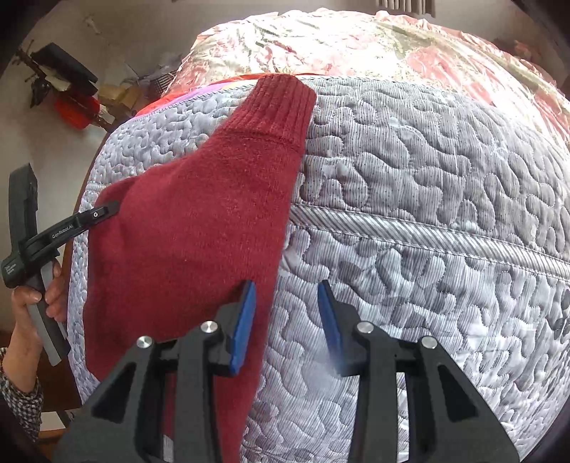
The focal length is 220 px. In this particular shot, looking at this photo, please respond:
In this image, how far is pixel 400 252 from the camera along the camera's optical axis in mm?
138

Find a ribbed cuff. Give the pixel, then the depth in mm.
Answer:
(281,103), 150 mm

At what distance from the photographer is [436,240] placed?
12.5cm

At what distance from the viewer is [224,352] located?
72 millimetres

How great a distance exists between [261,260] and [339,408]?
0.454 ft

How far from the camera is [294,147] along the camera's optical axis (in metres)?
0.15

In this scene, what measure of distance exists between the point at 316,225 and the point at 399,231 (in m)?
0.06

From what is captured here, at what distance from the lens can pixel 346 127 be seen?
14.8 cm

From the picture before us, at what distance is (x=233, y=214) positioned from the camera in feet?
0.46

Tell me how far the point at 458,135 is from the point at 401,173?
5.9cm

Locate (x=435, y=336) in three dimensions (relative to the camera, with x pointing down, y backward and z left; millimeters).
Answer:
(73, -120, -109)

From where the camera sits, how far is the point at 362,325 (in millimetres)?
80

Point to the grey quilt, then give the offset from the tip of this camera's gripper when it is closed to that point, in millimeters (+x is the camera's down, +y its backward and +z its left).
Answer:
(445, 199), offset (-61, 11, -107)

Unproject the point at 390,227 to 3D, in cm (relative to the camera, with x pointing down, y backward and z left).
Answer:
(-0.5, -13.8, -7.2)

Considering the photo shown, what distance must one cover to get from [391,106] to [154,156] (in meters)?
0.30

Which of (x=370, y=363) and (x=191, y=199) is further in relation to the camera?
(x=191, y=199)

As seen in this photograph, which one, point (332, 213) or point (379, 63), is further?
point (379, 63)

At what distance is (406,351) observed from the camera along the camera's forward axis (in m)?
0.07

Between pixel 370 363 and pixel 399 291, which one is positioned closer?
pixel 370 363
